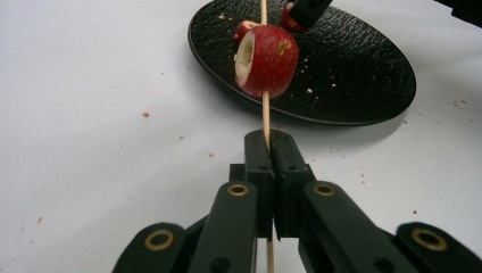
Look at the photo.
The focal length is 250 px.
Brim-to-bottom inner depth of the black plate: 0.6 inches
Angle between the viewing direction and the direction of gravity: 40°
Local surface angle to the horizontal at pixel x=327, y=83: 3°
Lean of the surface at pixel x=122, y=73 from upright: 90°
